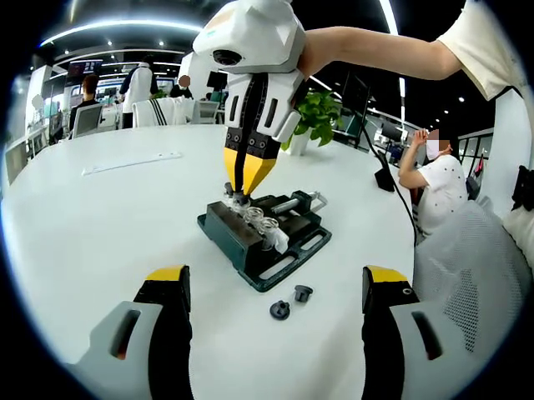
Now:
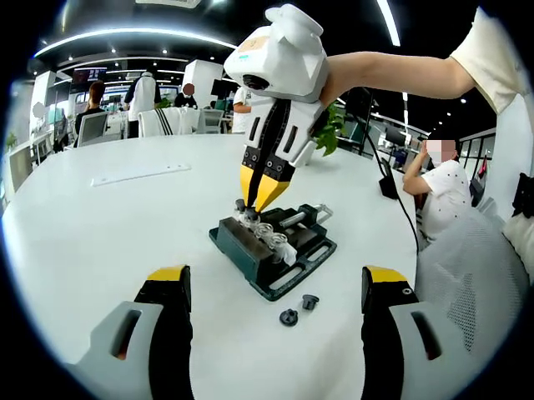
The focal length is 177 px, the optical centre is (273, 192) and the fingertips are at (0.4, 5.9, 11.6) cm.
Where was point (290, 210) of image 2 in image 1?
[283, 197]
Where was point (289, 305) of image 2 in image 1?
[281, 296]
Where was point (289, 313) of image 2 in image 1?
[280, 305]
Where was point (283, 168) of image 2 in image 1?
[266, 144]
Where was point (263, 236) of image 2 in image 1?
[252, 220]
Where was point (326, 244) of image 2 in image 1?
[320, 233]
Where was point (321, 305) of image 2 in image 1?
[315, 298]
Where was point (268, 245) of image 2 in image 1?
[257, 230]
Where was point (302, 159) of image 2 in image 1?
[286, 133]
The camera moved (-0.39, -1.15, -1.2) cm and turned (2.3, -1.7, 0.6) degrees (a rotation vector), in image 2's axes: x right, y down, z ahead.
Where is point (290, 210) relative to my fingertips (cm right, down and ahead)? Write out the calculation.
In image 1: (283, 197)
Lens distortion: small
Without the rotation = (283, 197) rotated by (-2.3, 1.7, -0.6) degrees = (288, 204)
Disparity in y = 204 − 210 = -6 px, too small to triangulate
Depth ≈ 30.7 cm
Right of the camera = (x − centre x) × depth / focal length = (290 − 273) × 30.7 / 177 = 2.9 cm
Down from the camera = (y − centre y) × depth / focal length = (210 − 192) × 30.7 / 177 = 3.1 cm
Offset = (right, down, depth) − fingertips = (2.9, 3.1, 30.7) − (0.4, 5.9, 11.6) = (2.5, -2.8, 19.1) cm
Is that point where the fingertips would close? no
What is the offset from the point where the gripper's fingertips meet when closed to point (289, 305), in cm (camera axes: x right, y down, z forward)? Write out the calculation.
In image 1: (281, 296)
Lens distortion: too large to triangulate
Depth ≈ 16.2 cm
Right of the camera ≈ 1.7 cm
Down from the camera ≈ 12.1 cm
Offset = (right, down, depth) − fingertips = (1.7, 12.1, 16.2) − (0.4, 5.9, 11.6) = (1.3, 6.2, 4.6) cm
Is that point where the fingertips would close? no
